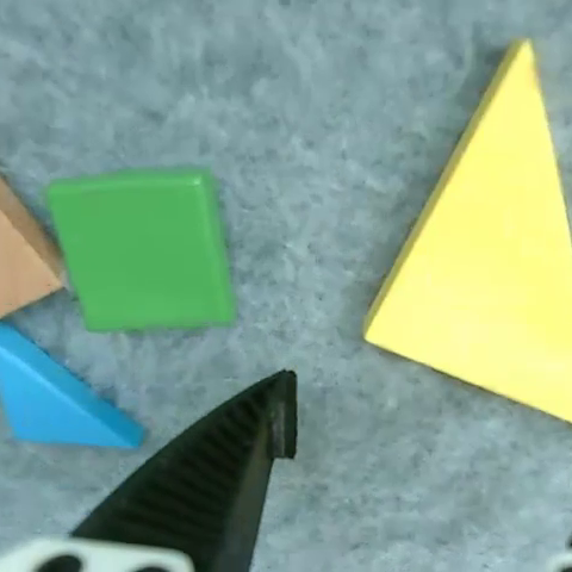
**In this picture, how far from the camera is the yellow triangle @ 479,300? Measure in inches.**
About 4.8 inches.

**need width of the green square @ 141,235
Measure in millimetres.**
I'd put it at 35 millimetres.

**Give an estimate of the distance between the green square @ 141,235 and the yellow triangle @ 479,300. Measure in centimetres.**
The distance is about 7.7 centimetres.

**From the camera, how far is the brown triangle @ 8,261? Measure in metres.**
Depth: 0.122 metres.

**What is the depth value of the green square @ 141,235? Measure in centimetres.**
I'd say 11.7 centimetres.

